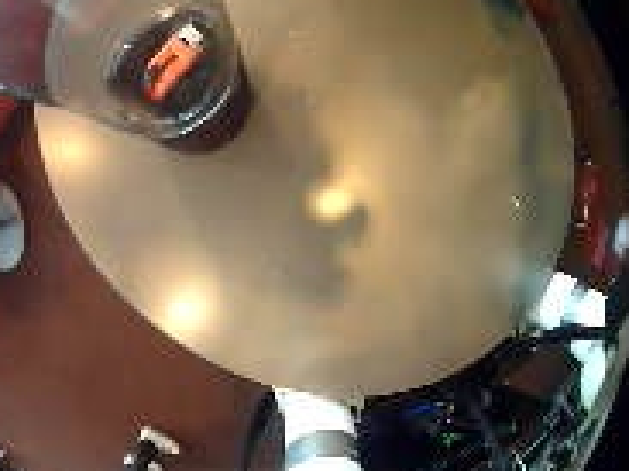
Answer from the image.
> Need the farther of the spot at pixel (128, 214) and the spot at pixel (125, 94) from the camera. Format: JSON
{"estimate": "spot at pixel (128, 214)"}
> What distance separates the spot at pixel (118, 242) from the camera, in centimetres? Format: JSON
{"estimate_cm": 24.5}
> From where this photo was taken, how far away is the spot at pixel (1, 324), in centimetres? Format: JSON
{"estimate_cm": 83.6}
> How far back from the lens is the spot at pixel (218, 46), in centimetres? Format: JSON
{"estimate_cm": 12.0}
